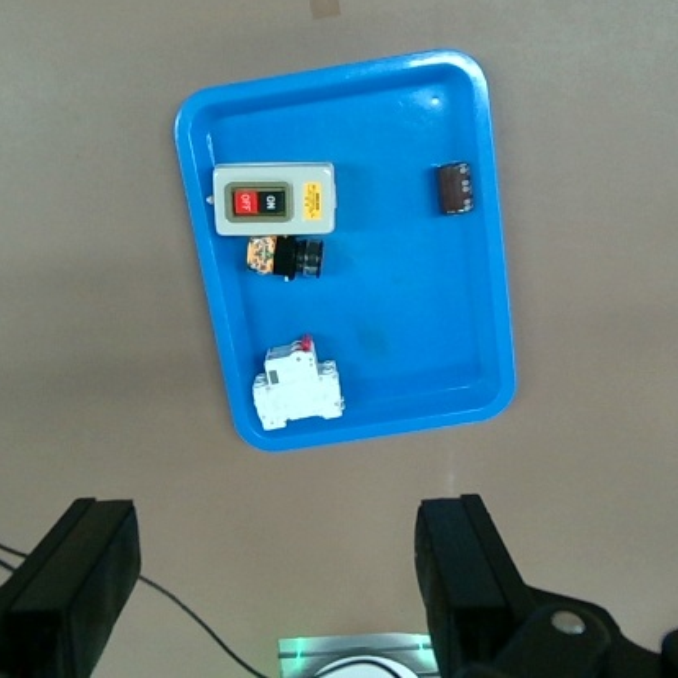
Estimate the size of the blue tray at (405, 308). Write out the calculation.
Actual size ≈ 33.1 cm
Edge pixels: (324, 69), (380, 435)
Size in the image = √((380 − 324)² + (435 − 69)²) = 370 px
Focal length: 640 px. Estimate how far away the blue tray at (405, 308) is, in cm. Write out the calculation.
Depth = focal length × actual size ÷ size in the image = 640 × 33.1 ÷ 370 = 57.3 cm
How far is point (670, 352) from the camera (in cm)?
60.9
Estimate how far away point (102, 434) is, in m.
0.629
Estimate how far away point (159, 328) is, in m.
0.603
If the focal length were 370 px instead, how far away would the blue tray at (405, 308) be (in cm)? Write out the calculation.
Depth = focal length × actual size ÷ size in the image = 370 × 33.1 ÷ 370 = 33.1 cm
